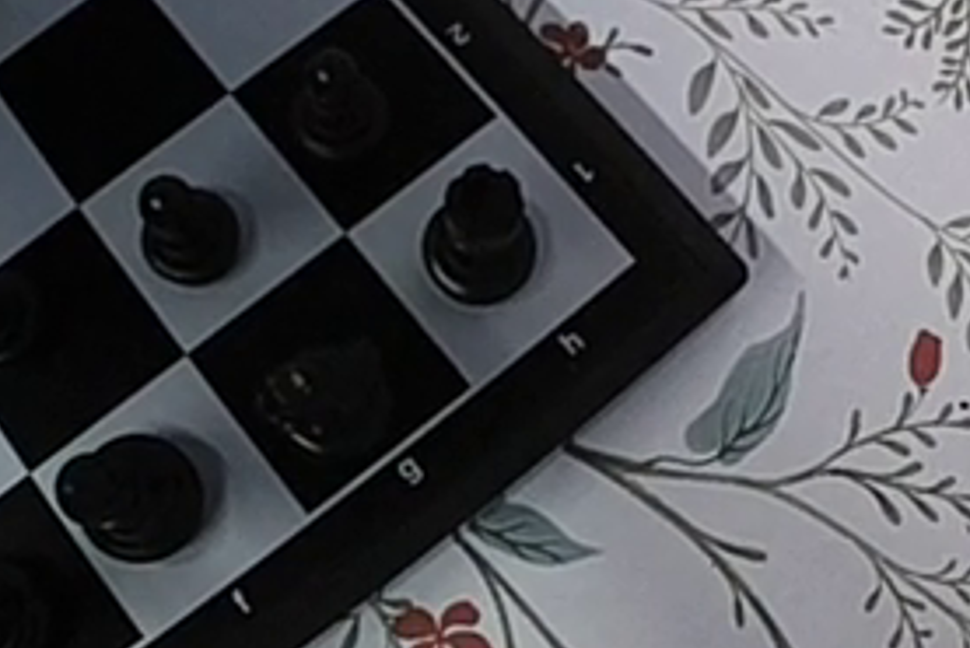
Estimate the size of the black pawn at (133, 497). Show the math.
Actual size: about 1.9 cm
Opposite edges: (106, 443), (164, 559)
Size in the image = sqrt((164 - 106)^2 + (559 - 443)^2) = 130 px
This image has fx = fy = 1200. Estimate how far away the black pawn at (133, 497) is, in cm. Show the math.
Distance from the camera = focal length * actual size / size in the image = 1200 * 1.9 / 130 = 17.5 cm
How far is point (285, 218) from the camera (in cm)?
19.1
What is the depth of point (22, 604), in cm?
16.7
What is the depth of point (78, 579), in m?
0.174
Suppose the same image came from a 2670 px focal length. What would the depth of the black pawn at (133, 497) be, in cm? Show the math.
Distance from the camera = focal length * actual size / size in the image = 2670 * 1.9 / 130 = 39.0 cm
